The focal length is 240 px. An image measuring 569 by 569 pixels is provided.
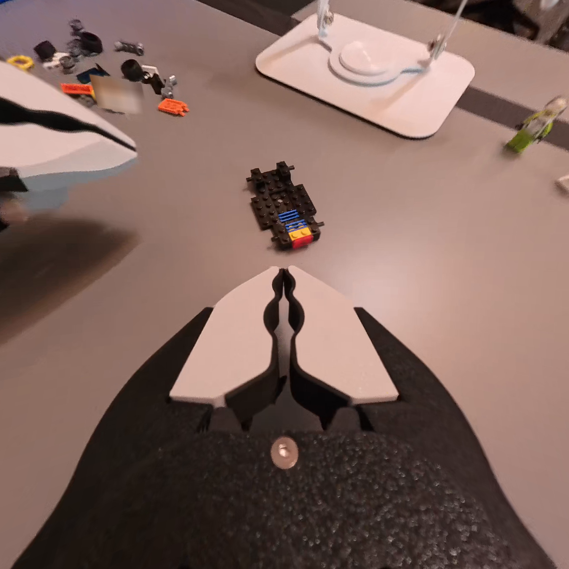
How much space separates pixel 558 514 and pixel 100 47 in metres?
0.572

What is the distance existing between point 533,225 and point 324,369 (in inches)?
9.91

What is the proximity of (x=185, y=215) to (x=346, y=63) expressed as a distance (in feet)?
0.836

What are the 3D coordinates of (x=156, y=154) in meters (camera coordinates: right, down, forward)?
(-0.122, -0.125, 0.229)

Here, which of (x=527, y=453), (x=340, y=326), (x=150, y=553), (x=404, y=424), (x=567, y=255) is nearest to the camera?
(x=150, y=553)

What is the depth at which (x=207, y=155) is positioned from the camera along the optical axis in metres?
0.229

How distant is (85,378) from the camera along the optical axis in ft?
0.501

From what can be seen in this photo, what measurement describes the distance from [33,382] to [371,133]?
1.123 ft

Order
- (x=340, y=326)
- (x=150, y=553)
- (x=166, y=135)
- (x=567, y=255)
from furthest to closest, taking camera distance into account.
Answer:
(x=166, y=135) → (x=567, y=255) → (x=340, y=326) → (x=150, y=553)

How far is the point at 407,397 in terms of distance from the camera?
0.064 meters

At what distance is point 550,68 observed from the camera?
29.2 cm

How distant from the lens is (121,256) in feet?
0.612

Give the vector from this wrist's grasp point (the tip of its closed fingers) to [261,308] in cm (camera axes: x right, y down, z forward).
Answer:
(-0.9, 1.8, -5.0)

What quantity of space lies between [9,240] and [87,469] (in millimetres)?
238

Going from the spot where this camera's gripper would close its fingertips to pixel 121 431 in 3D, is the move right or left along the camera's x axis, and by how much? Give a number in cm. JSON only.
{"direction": "left", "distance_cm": 3.9}

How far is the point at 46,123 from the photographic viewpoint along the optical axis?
0.399 feet

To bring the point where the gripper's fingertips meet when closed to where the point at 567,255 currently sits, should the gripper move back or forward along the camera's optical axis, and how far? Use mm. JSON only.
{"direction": "forward", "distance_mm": 48}

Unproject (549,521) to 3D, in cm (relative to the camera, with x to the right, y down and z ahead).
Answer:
(14.3, 12.7, 12.8)

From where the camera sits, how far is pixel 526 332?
6.60 inches

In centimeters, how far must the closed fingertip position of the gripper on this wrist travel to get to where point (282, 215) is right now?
7.3

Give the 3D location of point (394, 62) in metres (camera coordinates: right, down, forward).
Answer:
(0.128, -0.258, 0.278)

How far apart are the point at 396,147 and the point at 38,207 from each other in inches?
11.36

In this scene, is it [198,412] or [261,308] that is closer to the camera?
[198,412]

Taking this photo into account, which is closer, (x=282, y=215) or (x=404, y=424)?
(x=404, y=424)

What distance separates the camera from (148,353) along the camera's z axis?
0.522ft

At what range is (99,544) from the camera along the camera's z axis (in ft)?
0.126

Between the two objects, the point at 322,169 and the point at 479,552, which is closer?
the point at 479,552
